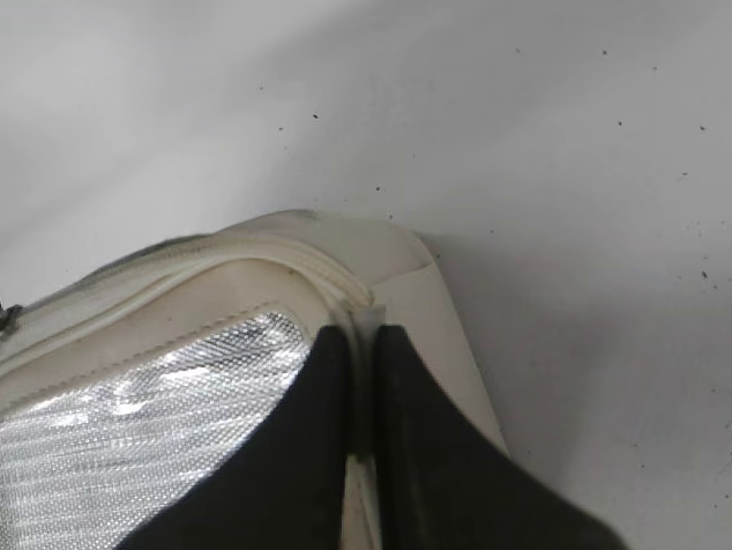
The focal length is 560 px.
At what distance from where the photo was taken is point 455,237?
0.26 metres

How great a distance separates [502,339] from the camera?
256 mm

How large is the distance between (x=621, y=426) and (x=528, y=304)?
64mm

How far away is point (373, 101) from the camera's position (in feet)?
0.86

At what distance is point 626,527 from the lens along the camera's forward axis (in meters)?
0.25

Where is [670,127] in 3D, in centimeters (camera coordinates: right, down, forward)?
(12.4, -6.0, 22.9)

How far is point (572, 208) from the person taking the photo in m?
0.24

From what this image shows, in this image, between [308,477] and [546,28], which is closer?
[308,477]

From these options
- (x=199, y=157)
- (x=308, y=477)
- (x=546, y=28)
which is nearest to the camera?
(x=308, y=477)

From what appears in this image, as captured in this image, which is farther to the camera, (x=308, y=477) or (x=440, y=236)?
(x=440, y=236)

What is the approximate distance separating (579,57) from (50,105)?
276mm

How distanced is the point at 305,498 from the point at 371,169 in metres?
0.21

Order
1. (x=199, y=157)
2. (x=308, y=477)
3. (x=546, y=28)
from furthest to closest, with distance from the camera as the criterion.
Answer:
(x=199, y=157), (x=546, y=28), (x=308, y=477)

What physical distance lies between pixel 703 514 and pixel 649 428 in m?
0.04

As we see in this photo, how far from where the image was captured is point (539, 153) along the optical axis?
0.24 m

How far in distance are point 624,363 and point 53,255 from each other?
298mm

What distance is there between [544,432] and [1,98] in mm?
341

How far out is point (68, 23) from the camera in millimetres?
308

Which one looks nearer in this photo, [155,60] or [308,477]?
[308,477]

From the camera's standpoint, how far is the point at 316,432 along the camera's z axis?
80mm

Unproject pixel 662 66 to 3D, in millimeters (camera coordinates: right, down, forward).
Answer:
(120, -85, 228)

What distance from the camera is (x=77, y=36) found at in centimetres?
30.6

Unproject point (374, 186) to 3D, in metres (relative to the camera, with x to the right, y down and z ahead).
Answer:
(0.004, -0.042, 0.266)
